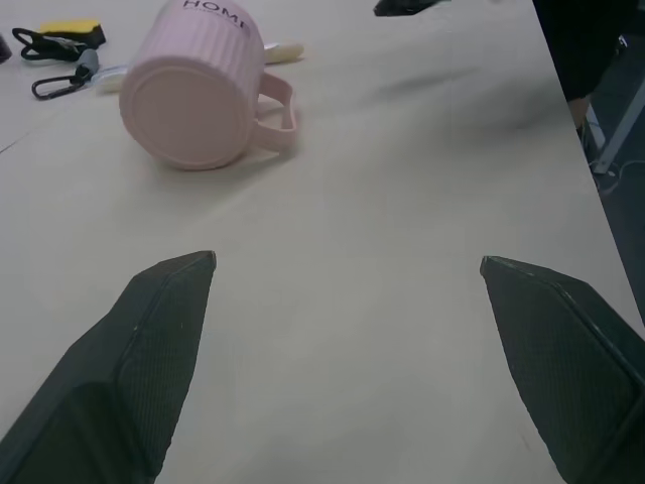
pixel (568,162) camera depth	24.1 cm
pixel (173,359) distance from viewpoint	7.3 cm
farthest of pixel (614,325) and pixel (147,167)	pixel (147,167)
further back: pixel (241,26) or pixel (557,375)	pixel (241,26)
pixel (561,154) depth from viewpoint	24.7 cm
pixel (147,167) / pixel (173,359) distance	21.6 cm
